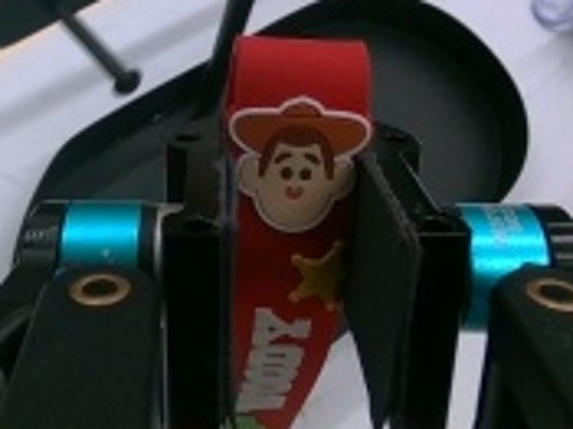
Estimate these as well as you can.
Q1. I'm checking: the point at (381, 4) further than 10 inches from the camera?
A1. yes

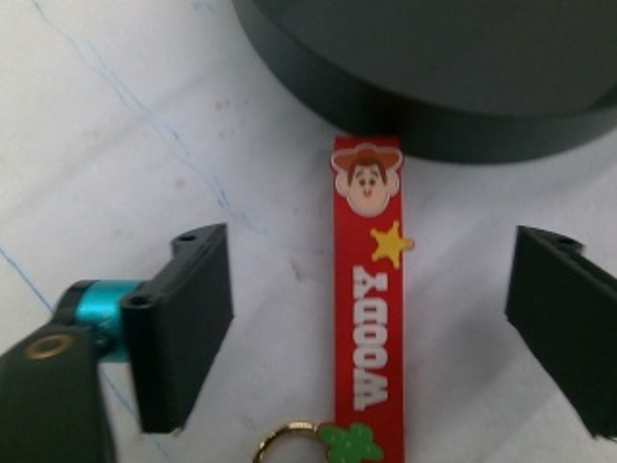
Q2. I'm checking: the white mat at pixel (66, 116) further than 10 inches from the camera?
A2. no

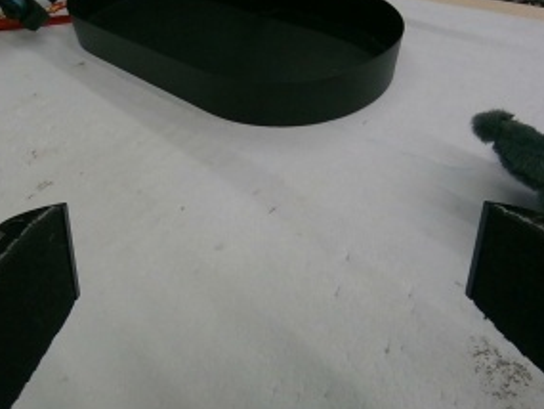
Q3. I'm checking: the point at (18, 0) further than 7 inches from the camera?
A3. yes

